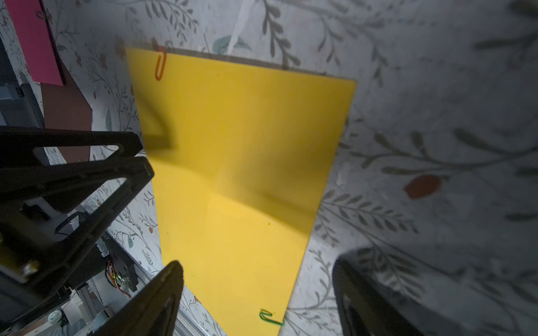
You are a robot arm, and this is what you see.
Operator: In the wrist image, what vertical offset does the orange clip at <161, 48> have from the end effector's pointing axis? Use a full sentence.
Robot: Seen from the wrist camera, the orange clip at <161, 48> sits off the gripper axis vertically, at 9.6 cm up.
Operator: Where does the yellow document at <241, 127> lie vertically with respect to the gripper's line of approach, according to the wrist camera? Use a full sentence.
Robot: In the tool frame, the yellow document's up/down displacement from the approach line is 5.9 cm up.
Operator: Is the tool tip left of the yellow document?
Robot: Nope
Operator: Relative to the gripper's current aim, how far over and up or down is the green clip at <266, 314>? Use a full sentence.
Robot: Depth aside, aligning with the green clip at <266, 314> needs a move of 0.3 cm right and 6.6 cm down.
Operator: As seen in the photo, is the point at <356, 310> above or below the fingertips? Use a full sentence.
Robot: The point at <356, 310> appears below the fingertips in the photo.
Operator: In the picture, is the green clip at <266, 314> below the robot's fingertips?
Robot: Yep.
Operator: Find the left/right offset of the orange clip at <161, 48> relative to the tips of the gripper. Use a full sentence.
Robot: The lateral offset of the orange clip at <161, 48> from the gripper fingertips is 6.4 cm left.
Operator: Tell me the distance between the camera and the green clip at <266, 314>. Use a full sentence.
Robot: The z-distance from the camera to the green clip at <266, 314> is 13.9 cm.
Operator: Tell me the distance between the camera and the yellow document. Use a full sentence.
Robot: From the lens, the yellow document is about 10.1 cm away.
